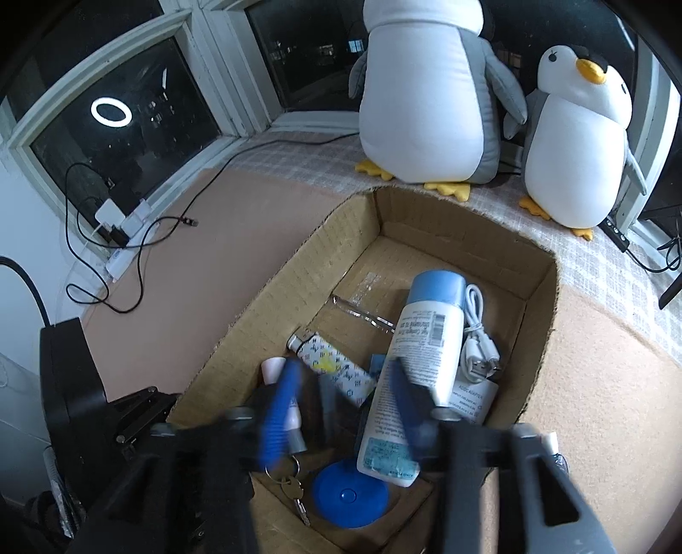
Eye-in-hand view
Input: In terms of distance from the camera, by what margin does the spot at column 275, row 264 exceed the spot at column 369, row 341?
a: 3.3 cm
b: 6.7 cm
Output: b
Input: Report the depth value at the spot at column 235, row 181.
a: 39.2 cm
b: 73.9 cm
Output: a
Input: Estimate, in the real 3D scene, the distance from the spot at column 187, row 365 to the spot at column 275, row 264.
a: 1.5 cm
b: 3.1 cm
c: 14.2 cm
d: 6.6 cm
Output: c
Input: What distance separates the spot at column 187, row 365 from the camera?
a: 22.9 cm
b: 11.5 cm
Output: a
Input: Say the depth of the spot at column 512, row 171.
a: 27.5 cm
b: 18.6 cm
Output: a
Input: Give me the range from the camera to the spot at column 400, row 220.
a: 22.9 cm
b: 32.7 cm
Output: a
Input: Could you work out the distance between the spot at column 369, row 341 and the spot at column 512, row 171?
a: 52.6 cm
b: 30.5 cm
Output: b
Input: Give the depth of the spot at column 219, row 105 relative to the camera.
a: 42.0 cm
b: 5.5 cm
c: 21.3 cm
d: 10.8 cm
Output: a
